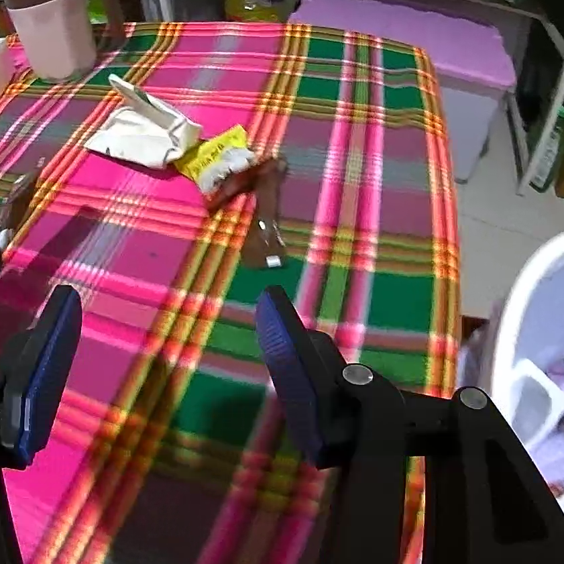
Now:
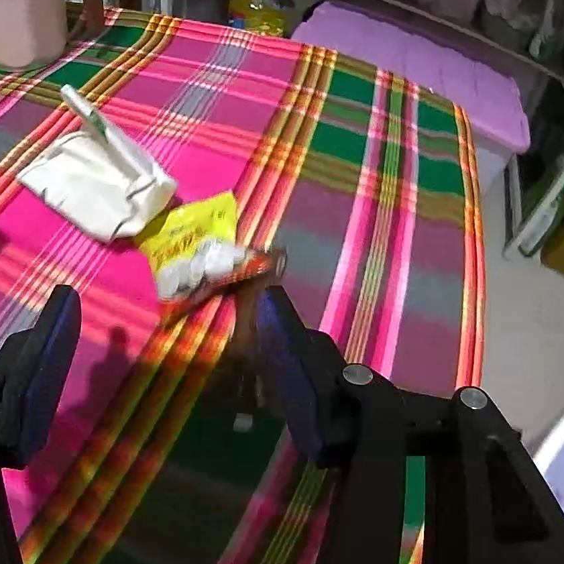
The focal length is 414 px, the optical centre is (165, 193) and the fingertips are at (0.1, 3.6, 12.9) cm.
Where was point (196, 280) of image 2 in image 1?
[224, 174]
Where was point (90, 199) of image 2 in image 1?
[142, 146]
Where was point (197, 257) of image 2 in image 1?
[223, 160]
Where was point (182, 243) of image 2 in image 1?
[212, 156]
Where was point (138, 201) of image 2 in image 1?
[177, 135]
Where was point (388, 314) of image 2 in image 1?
[369, 192]
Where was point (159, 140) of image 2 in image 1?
[185, 107]
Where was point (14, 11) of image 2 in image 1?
[55, 33]
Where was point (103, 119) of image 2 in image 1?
[143, 91]
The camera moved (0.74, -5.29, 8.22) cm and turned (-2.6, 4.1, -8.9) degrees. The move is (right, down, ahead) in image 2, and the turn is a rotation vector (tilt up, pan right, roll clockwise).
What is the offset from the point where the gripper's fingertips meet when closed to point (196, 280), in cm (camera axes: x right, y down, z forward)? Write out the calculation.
Match in image 1: (224, 174)
Lens distortion: small
Corrected for the turn = (224, 174) rotated by (2.6, -4.1, 8.9) degrees = (198, 162)
Shift in y = 162 - 280 = -118 px
Pixels from centre = 162 - 193 = -31 px
Depth = (focal length · move down - pixels from centre · move ahead) / shift = (414 · (-5.29) - (-31) · 8.22) / (-118) = (-2190.06 - (-254.82)) / (-118) = -1935.24 / (-118) = 16.4 cm
Right of the camera = (x - centre x) · depth / focal length = (196 - 165) · 16.4 / 414 = 1.2 cm
Down from the camera = (y - centre y) · depth / focal length = (280 - 193) · 16.4 / 414 = 3.4 cm
From the fingertips = (right, down, depth) - fingertips = (1.2, 3.4, 16.4) - (0.1, 3.6, 12.9) = (1.1, -0.2, 3.5) cm
Would closing now pinch that exact spot? no
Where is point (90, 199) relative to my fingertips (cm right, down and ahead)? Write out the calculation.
Match in image 1: (142, 146)
Lens distortion: small
Corrected for the turn = (142, 146) rotated by (2.6, -4.1, 8.9) degrees = (121, 121)
Shift in y = 121 - 199 = -78 px
Pixels from centre = 121 - 193 = -72 px
Depth = (focal length · move down - pixels from centre · move ahead) / shift = (414 · (-5.29) - (-72) · 8.22) / (-78) = (-2190.06 - (-591.84)) / (-78) = -1598.22 / (-78) = 20.5 cm
Right of the camera = (x - centre x) · depth / focal length = (90 - 165) · 20.5 / 414 = -3.7 cm
Down from the camera = (y - centre y) · depth / focal length = (199 - 193) · 20.5 / 414 = 0.3 cm
From the fingertips = (right, down, depth) - fingertips = (-3.7, 0.3, 20.5) - (0.1, 3.6, 12.9) = (-3.8, -3.3, 7.6) cm
Would closing now pinch that exact spot? no
